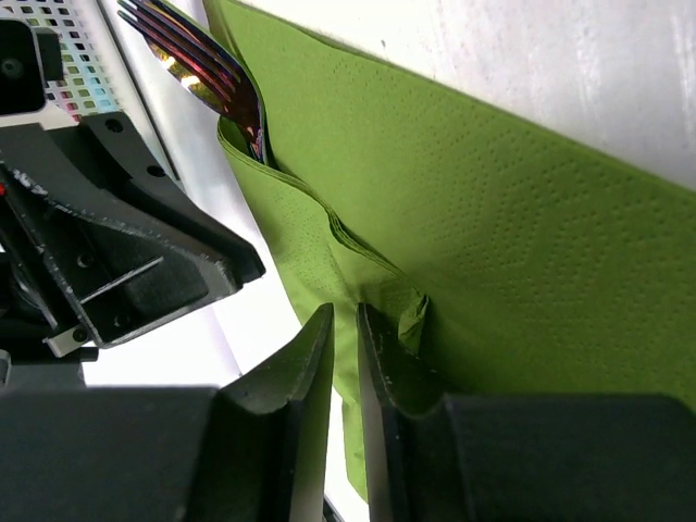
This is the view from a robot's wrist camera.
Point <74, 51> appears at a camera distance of 38.0cm.
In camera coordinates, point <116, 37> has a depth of 40.0cm.
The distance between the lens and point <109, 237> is 18.4cm.
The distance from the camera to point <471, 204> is 9.6cm.
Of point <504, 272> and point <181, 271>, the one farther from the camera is point <181, 271>.
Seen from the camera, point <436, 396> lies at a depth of 7.4cm.
